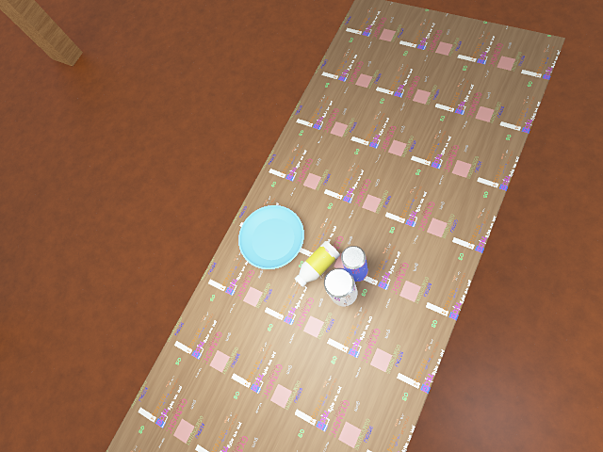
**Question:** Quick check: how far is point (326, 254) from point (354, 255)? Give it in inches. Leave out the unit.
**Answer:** 4.5

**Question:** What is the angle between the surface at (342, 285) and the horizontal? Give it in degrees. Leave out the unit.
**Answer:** 0

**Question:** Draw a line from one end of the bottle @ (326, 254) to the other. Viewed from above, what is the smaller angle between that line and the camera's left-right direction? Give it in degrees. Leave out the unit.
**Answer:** 44

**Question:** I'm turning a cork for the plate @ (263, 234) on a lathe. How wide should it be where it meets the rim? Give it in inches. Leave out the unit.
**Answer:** 6.5

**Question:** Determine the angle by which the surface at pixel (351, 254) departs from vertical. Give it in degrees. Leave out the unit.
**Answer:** 90

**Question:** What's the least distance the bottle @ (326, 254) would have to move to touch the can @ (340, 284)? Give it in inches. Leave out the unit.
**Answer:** 1.3

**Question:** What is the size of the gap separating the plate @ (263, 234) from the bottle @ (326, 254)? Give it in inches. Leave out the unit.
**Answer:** 1.1

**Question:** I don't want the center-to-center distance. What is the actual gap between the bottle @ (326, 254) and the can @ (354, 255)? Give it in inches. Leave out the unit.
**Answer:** 1.0

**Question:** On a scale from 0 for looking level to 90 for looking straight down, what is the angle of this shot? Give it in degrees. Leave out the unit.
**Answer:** 67

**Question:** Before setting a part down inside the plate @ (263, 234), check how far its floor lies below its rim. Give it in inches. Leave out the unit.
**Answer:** 0.8

